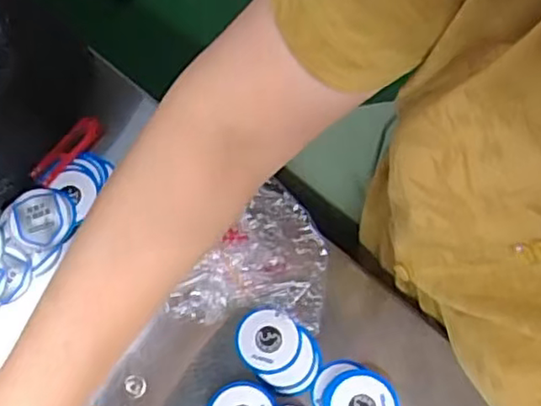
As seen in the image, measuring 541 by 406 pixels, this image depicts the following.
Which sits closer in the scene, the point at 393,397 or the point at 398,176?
the point at 398,176

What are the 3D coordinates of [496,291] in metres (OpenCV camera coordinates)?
(0.125, 0.049, 0.360)

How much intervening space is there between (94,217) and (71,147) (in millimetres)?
191

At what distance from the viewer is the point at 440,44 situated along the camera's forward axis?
0.973 ft

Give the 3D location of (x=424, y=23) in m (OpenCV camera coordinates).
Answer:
(0.068, -0.080, 0.289)

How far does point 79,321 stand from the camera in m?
0.346

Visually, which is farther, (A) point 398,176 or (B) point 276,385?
(B) point 276,385

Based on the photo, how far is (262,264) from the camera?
0.494m

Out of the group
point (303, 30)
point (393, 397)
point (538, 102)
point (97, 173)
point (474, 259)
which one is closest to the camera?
point (538, 102)

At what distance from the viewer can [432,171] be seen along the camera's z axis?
13.77 inches

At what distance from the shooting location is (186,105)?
0.361 m

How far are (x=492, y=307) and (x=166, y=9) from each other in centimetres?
158.0

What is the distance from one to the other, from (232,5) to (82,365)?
1.598 m

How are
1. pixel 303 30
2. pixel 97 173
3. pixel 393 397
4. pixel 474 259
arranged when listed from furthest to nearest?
pixel 97 173, pixel 393 397, pixel 474 259, pixel 303 30

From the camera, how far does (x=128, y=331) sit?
0.363m

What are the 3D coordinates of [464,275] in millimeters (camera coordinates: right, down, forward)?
(115, 43, 386)

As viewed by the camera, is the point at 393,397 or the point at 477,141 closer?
the point at 477,141

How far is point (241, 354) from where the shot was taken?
0.485 meters

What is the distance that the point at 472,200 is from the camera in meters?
0.339

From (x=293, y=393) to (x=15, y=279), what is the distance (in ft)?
0.759

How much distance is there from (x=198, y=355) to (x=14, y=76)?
9.73 inches

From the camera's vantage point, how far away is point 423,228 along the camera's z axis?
0.378 meters

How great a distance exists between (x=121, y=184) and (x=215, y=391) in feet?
0.628
